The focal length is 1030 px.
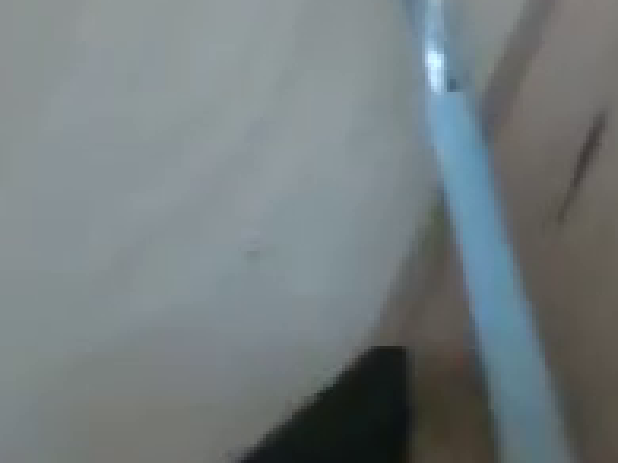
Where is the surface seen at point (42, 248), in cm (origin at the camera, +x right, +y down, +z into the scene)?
(-2.4, 0.2, 10.1)

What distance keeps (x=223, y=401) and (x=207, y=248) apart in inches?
0.56

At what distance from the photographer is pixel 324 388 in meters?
0.10

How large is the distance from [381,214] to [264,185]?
1.1 cm

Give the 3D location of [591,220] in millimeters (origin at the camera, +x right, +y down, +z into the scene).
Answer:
(26, -1, 90)

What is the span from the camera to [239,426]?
9.8 centimetres

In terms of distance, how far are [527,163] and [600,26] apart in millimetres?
14

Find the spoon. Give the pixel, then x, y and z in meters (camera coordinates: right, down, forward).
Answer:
(438, 49), at (0.012, -0.017, 0.093)

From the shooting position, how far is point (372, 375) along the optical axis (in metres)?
0.09

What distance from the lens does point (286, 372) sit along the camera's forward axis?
3.82 inches

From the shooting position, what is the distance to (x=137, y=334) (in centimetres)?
10.0

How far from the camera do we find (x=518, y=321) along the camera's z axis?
0.09 meters

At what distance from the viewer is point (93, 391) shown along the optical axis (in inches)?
3.95

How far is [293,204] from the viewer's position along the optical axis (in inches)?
3.79
